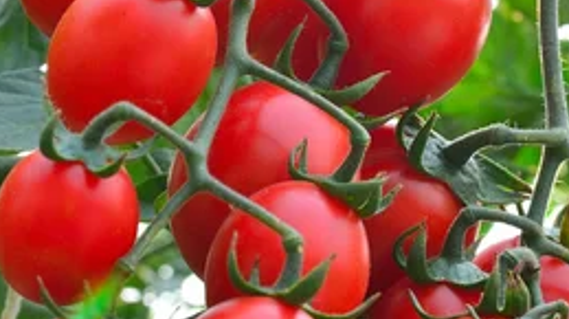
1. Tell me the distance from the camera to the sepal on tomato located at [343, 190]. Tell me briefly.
I'd say 362 mm.
